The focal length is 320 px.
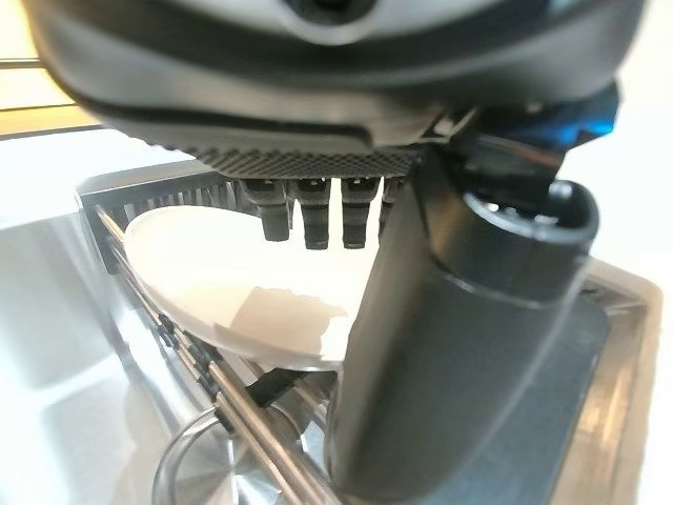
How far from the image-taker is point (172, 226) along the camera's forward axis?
0.214 m

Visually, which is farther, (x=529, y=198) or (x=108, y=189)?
(x=108, y=189)

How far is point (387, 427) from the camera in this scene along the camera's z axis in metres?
0.075

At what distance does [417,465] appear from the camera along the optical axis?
80mm

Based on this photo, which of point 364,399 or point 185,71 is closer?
point 185,71

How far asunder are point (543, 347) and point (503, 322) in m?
0.013

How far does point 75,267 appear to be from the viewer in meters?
0.308

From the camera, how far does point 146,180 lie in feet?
0.979

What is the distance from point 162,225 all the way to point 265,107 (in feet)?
0.633

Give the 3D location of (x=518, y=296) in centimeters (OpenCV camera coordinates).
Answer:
(2.9, 0.5, 5.5)

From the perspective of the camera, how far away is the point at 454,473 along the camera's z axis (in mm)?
83

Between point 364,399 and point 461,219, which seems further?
point 364,399

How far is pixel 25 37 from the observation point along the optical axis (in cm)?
31.8

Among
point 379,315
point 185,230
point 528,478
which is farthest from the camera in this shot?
point 185,230

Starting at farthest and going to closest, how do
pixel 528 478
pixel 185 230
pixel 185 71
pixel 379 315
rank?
pixel 185 230, pixel 528 478, pixel 379 315, pixel 185 71

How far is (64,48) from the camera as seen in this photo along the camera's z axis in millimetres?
44

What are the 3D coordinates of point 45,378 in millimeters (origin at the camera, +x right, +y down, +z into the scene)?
(-332, 124, 348)

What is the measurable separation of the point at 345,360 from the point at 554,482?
7.9 centimetres

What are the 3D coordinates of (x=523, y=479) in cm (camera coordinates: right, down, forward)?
(5.5, 6.8, 10.0)

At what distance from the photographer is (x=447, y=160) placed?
0.185 feet

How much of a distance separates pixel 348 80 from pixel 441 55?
0.044ft

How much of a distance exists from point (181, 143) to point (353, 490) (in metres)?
0.098
